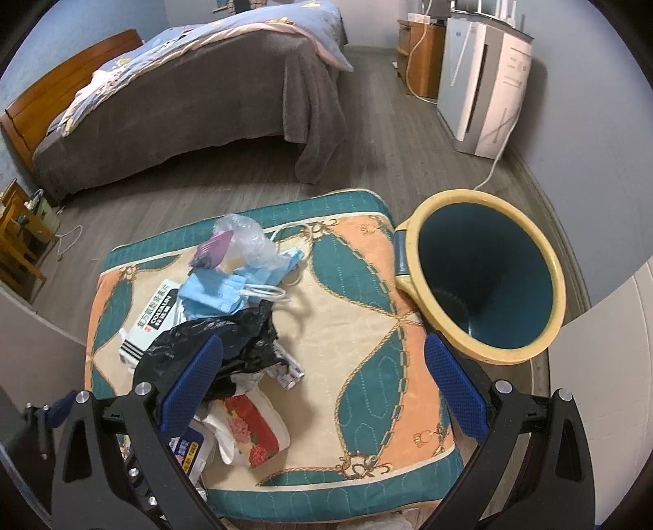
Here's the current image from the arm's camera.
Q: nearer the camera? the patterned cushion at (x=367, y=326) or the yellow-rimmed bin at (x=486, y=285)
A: The patterned cushion is in front.
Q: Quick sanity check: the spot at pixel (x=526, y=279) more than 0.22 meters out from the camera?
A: Yes
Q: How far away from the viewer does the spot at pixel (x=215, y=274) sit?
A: Maybe 26.9 centimeters.
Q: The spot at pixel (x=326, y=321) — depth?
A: About 27.9 centimeters.
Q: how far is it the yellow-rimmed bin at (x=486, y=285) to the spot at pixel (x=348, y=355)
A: About 34.4 centimeters apart.
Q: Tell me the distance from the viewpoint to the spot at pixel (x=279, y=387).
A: That's 24.5 centimeters.
